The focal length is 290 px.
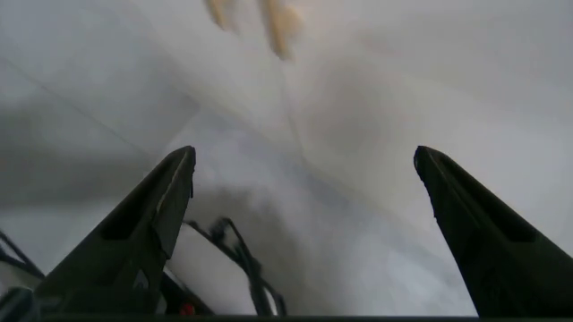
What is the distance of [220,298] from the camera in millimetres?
650
